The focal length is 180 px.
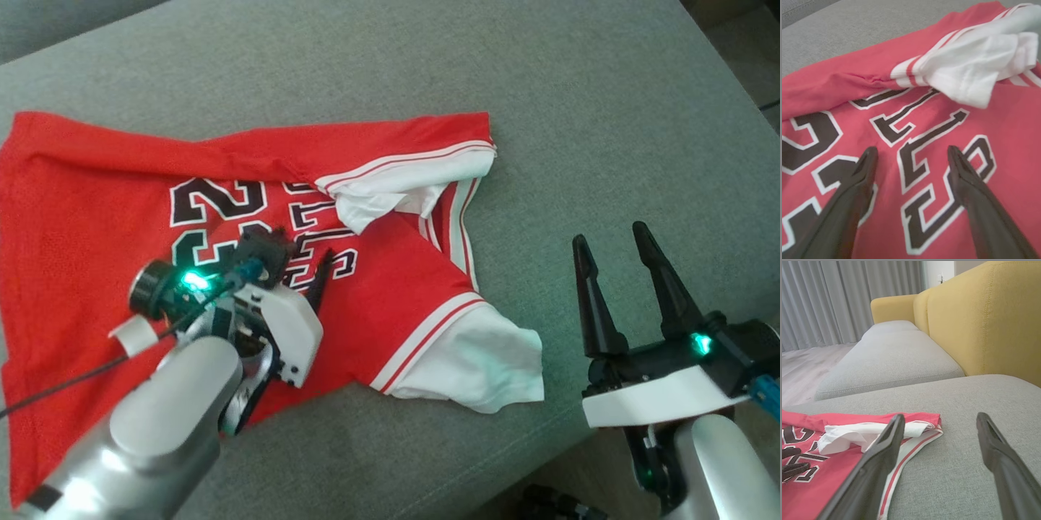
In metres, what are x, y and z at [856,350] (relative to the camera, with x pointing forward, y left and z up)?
(1.044, 0.294, 0.218)

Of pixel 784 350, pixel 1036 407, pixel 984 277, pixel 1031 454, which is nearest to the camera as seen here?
pixel 1031 454

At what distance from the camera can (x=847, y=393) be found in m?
0.64

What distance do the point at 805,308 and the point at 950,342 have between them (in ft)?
11.28

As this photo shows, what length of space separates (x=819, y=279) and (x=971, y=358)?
3.61 m

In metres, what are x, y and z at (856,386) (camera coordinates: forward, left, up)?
(0.642, 0.183, 0.010)

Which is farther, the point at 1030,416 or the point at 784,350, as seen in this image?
the point at 784,350

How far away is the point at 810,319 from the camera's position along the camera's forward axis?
3500 mm

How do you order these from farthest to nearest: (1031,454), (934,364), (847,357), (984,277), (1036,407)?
(847,357)
(934,364)
(984,277)
(1036,407)
(1031,454)

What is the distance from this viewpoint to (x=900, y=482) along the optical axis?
212 millimetres

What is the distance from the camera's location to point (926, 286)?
3.03 meters

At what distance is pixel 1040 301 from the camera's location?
1.668 ft

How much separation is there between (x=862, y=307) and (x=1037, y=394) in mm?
3692

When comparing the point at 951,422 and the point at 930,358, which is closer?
the point at 951,422

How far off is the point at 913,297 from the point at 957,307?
87.65 inches

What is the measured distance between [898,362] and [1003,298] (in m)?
0.42

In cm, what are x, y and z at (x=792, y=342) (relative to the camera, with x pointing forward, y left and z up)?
(365.6, 219.4, 88.9)

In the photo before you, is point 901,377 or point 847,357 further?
point 847,357

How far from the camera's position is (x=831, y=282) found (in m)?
3.32

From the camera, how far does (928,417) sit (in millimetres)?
284

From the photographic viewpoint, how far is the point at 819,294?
132.20 inches

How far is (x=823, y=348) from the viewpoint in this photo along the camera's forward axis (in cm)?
349.5

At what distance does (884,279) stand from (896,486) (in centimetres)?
381.5
